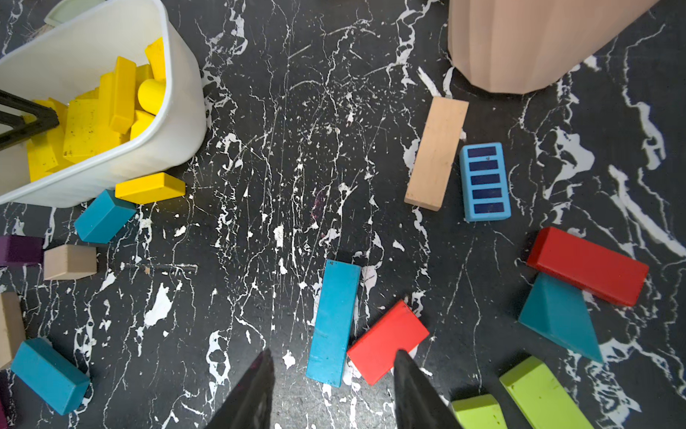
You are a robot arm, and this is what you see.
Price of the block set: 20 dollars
please estimate depth for the blue bar seen at (333, 322)
Roughly is fine. Answer in a sentence. In camera coordinates, the blue bar seen at (333, 322) has a depth of 20cm.
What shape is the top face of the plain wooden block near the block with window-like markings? Its top face is a long rectangle.
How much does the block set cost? 20 dollars
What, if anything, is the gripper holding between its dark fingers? The gripper is not holding anything.
Not the pixel distance, the real one: how far is the red block seen at (385, 341) from the blue bar seen at (333, 322)? Roughly is fine. Answer in a sentence. A straight line from the red block seen at (385, 341) to the blue bar seen at (333, 322) would be 4cm long.
Depth reading at the red bar seen at (588, 265)? Roughly is fine. Answer in a sentence. The distance between the lens and the red bar seen at (588, 265) is 18cm.
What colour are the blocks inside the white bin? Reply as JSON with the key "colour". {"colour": "yellow"}
